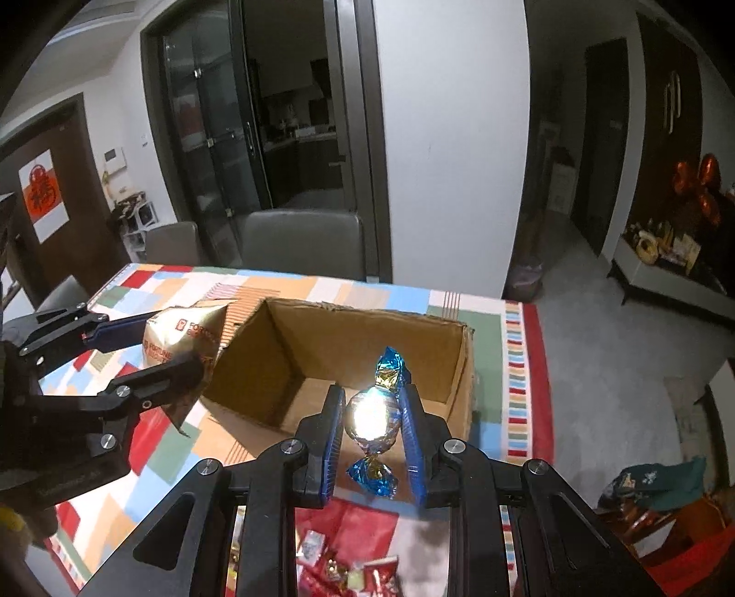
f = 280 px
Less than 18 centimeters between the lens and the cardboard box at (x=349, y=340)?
no
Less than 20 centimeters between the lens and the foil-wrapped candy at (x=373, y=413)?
yes
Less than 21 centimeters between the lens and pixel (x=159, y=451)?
no
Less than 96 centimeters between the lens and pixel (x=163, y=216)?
no
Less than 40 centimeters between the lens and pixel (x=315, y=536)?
yes
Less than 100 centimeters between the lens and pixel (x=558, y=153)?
no
